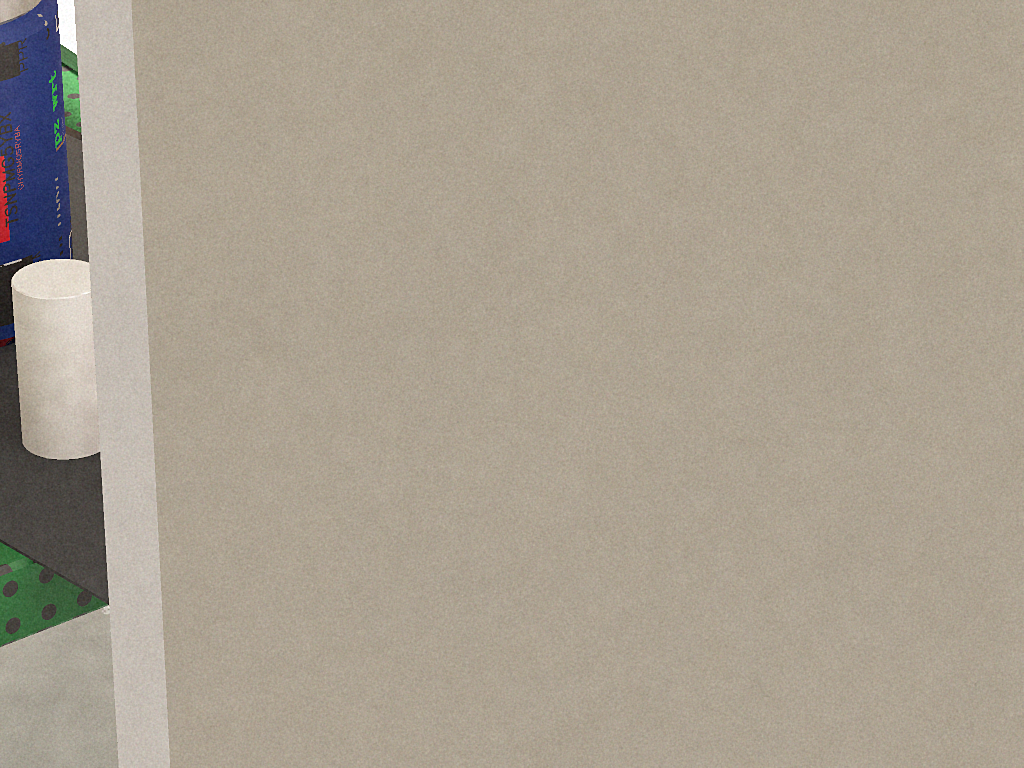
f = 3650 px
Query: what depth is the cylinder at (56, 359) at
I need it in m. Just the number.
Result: 1.20
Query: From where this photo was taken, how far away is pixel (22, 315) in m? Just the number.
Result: 1.20
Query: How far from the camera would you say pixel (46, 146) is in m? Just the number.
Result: 1.27
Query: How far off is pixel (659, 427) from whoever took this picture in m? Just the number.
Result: 0.82
